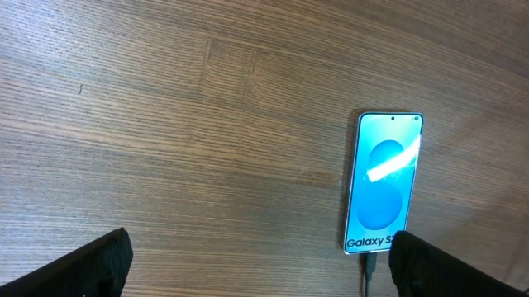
Right now, the phone seen at [390, 130] is 20.2 centimeters from the gripper tips.
